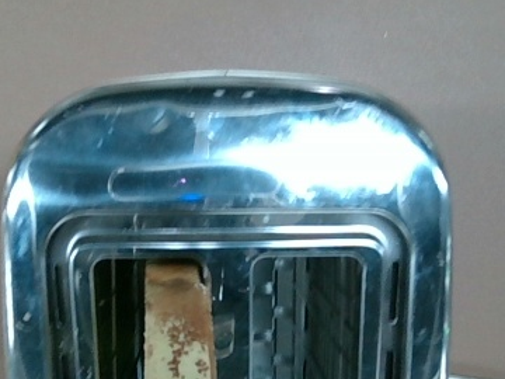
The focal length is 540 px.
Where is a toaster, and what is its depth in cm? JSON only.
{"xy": [299, 187], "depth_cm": 16.9}
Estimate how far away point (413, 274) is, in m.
0.177
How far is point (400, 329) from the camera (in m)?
0.182
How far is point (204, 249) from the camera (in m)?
0.174
